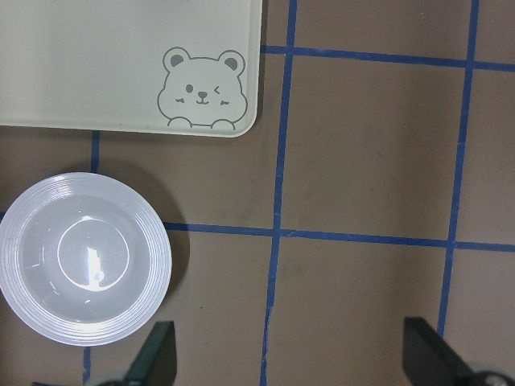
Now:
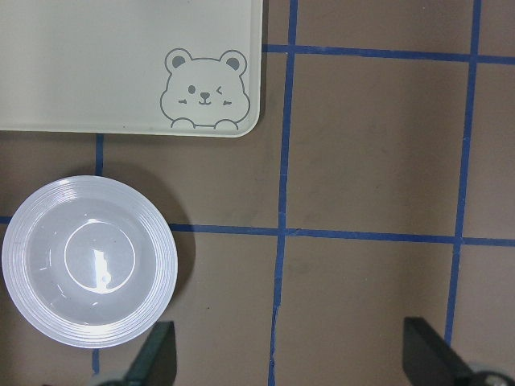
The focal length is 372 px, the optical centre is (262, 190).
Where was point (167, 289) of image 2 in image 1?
[161, 288]
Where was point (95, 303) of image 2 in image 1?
[87, 301]
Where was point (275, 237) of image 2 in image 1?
[270, 238]
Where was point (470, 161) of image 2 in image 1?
[464, 166]
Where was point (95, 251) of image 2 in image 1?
[88, 248]
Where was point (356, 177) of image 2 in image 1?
[351, 179]
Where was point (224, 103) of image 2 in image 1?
[222, 103]
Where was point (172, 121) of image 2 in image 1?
[169, 119]
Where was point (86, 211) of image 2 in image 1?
[80, 208]
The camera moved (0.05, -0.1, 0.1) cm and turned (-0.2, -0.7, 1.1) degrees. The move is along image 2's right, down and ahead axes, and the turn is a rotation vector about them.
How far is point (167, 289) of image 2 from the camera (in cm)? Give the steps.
Match in image 1: (161, 288)
Lens distortion: small
With the camera's turn undone = (161, 288) rotated by (0.2, 0.7, -1.1) degrees = (168, 288)
Shift in x = 168 - 167 = 1 px, too small to triangulate
Estimated depth ≈ 48.3 cm
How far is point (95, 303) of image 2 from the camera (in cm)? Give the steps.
Match in image 1: (87, 301)
Lens distortion: small
With the camera's turn undone = (87, 301) rotated by (0.2, 0.7, -1.1) degrees = (95, 302)
Shift in y = 302 - 303 = -1 px, too small to triangulate
Estimated depth ≈ 49.8 cm
